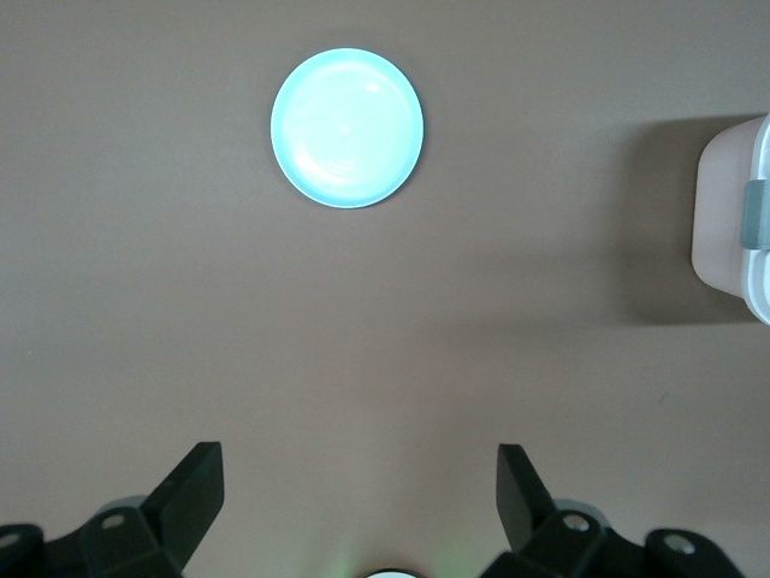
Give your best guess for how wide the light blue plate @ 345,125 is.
0.185 metres
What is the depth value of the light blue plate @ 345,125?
0.569 metres
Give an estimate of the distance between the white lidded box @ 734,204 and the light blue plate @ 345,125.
0.437 metres
